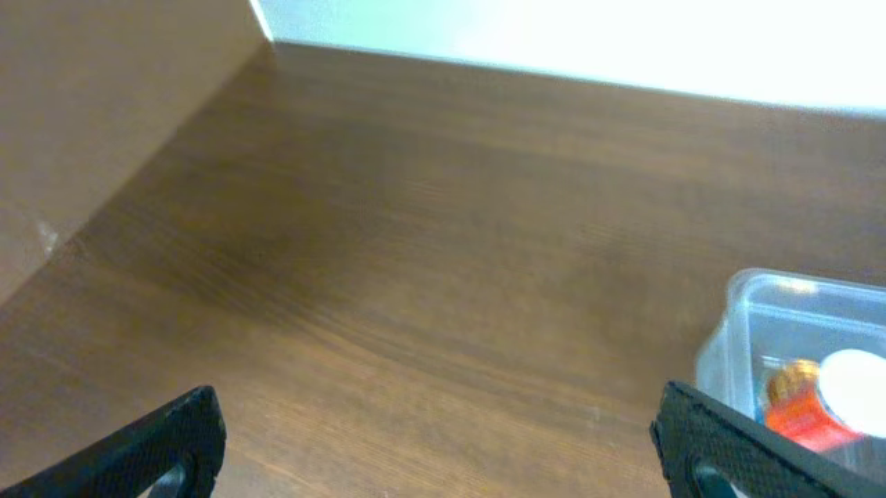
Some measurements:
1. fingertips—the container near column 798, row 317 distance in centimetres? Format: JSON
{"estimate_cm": 29.2}
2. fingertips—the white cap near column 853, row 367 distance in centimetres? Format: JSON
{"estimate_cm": 21.3}
